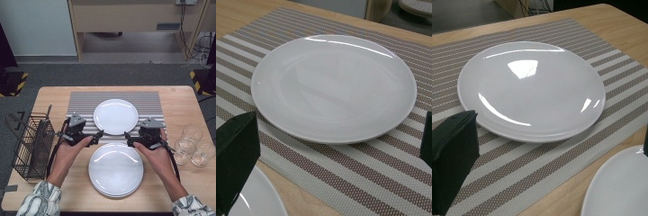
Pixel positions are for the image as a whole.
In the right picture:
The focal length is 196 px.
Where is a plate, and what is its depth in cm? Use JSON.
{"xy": [531, 90], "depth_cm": 28.0}
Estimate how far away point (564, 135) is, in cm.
21.7
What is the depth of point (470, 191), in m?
0.183
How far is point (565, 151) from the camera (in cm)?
22.3
